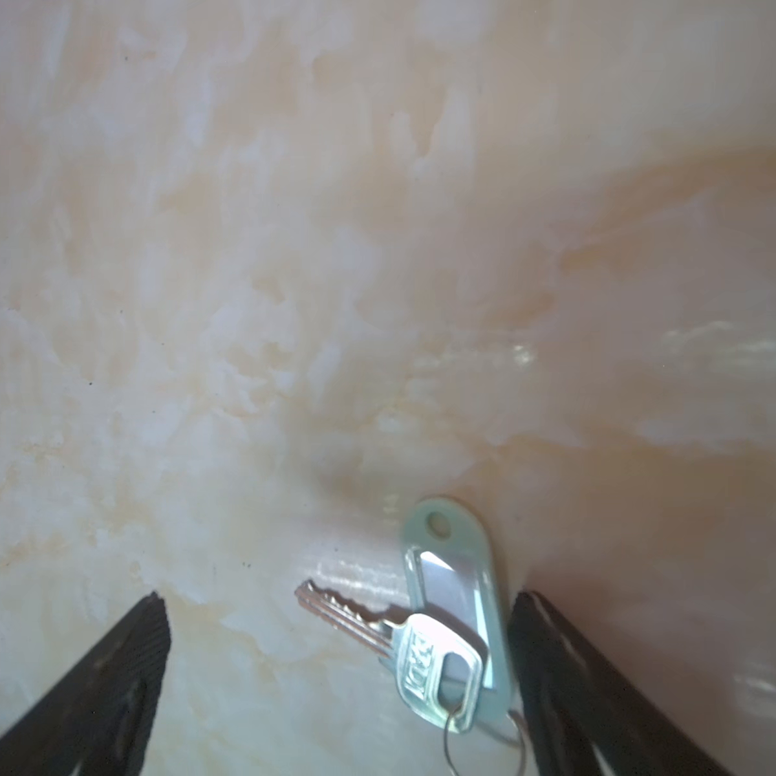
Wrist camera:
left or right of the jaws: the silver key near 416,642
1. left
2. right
2
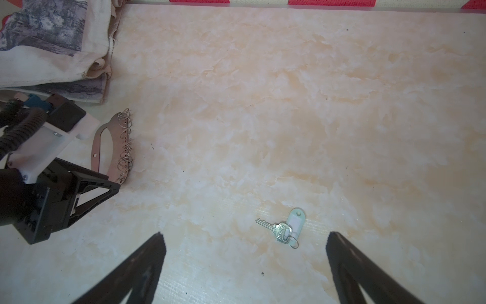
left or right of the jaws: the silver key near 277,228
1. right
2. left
1
